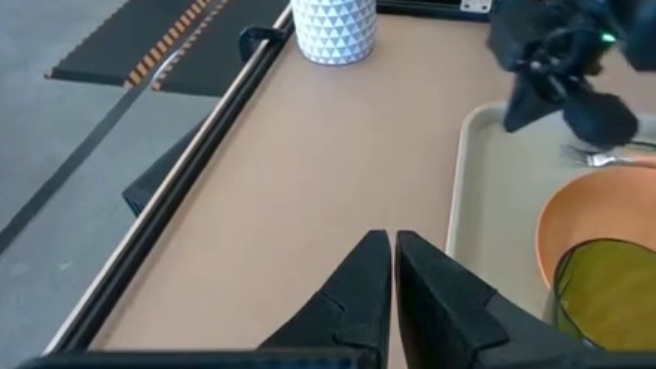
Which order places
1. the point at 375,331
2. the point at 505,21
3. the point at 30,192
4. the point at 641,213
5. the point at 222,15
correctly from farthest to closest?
the point at 222,15 > the point at 30,192 > the point at 641,213 > the point at 505,21 > the point at 375,331

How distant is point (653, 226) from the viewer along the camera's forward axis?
1.676 feet

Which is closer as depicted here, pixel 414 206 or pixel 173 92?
pixel 414 206

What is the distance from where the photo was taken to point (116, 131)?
224.4 cm

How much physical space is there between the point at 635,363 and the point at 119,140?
238.1 cm

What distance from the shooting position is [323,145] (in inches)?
26.35

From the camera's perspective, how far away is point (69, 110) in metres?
2.381

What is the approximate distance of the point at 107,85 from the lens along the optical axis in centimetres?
245.9

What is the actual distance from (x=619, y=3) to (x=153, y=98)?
2.328 m

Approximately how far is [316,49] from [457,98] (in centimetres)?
24.1

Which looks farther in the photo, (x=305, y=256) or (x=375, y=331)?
(x=305, y=256)

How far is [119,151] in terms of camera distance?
215.7cm

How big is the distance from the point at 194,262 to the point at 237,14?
2.476 m

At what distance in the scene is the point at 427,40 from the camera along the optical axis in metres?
0.814

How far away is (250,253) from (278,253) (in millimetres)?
33

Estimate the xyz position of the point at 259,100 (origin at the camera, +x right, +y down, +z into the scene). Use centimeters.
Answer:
(-10.6, -13.1, 75.0)

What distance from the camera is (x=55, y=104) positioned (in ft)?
7.936

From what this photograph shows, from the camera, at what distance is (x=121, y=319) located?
525mm

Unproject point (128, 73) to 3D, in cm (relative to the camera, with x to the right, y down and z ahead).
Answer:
(-101.4, -56.6, 247.0)

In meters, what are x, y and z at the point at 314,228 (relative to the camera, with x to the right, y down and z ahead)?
(-0.016, 0.052, 0.577)

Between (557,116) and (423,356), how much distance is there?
2.170ft

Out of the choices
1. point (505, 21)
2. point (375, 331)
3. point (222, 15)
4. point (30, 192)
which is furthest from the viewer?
point (222, 15)

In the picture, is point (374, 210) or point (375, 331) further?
point (374, 210)
